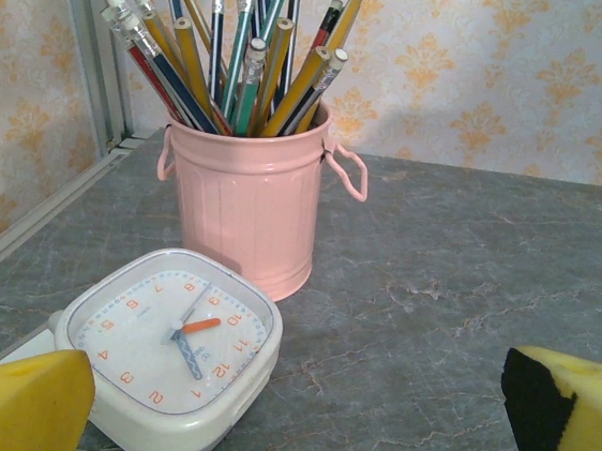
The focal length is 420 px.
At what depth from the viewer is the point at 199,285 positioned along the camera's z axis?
22.5 cm

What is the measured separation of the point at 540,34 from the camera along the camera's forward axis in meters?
0.411

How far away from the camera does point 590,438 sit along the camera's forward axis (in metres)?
0.069

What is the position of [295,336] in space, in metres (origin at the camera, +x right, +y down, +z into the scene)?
(-0.004, 0.066, 0.250)

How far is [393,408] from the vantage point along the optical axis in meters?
0.217

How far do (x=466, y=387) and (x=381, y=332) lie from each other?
5.4 cm

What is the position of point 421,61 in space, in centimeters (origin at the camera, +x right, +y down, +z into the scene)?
(12.6, -17.2, 43.9)

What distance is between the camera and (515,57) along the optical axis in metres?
0.424

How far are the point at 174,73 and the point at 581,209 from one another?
0.395 metres

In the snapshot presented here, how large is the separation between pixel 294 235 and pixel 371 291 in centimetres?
7.2

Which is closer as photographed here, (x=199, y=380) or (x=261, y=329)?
(x=199, y=380)

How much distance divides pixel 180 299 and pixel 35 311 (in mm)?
105

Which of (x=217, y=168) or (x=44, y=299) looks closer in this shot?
(x=217, y=168)

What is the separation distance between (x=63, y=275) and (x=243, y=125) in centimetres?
17.0

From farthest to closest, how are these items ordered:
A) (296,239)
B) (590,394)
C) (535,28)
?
(535,28), (296,239), (590,394)

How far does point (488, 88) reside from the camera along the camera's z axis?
17.47 inches

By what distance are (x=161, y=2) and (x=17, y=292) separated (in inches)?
13.40

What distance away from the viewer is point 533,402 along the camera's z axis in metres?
0.084

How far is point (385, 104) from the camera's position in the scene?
1.536 feet

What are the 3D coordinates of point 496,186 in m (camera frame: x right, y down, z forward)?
(0.198, -0.039, 0.432)

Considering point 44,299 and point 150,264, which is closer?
point 150,264

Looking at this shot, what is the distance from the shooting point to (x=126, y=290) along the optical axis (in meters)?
0.210

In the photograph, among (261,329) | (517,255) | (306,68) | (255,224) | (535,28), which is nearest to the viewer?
(306,68)
